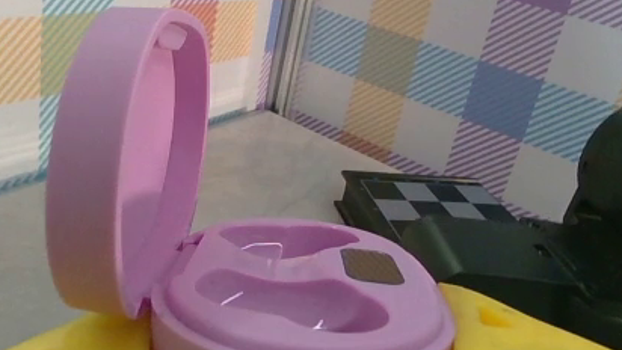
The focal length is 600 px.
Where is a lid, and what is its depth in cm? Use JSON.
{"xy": [136, 213], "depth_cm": 9.2}
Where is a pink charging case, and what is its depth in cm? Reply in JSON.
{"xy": [304, 334], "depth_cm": 6.4}
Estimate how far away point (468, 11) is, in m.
0.801
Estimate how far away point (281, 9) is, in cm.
93.3
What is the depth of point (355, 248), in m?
0.091
